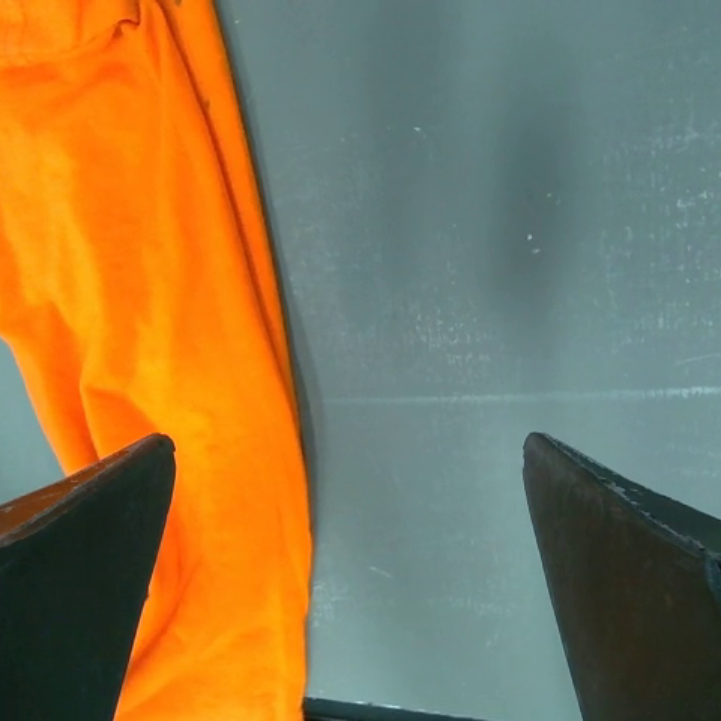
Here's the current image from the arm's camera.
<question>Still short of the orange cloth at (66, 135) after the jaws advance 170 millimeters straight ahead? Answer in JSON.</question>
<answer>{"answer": false}</answer>
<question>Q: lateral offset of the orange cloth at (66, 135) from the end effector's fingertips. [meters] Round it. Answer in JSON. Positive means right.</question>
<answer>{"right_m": -0.11}</answer>
